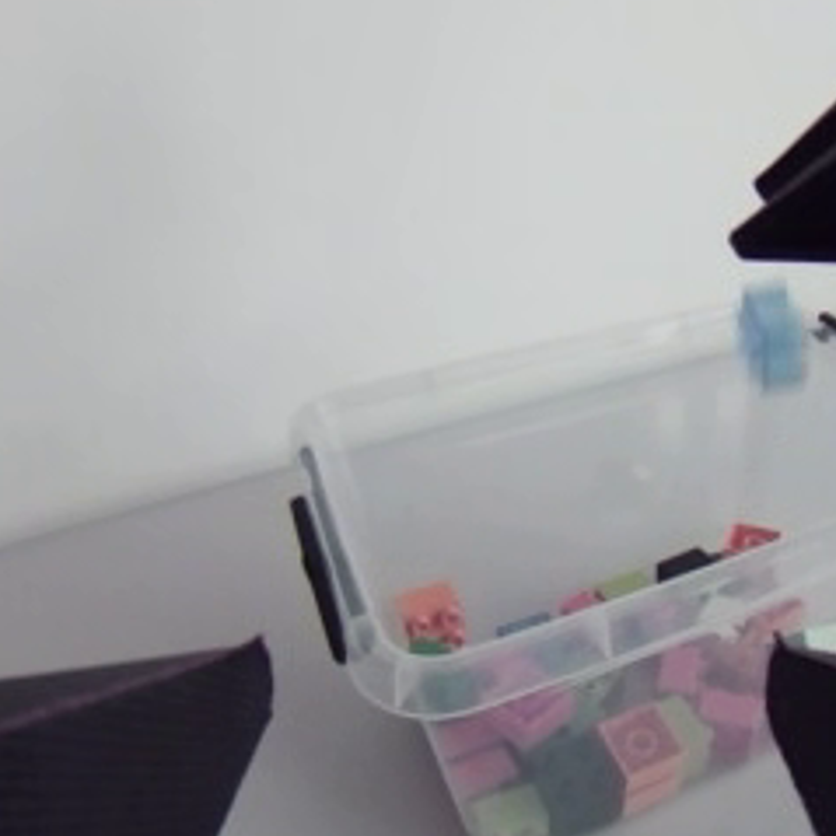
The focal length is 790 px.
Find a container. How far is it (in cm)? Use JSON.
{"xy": [592, 515], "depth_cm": 44.2}
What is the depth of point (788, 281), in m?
0.773
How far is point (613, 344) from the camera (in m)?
0.399
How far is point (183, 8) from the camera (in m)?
0.445
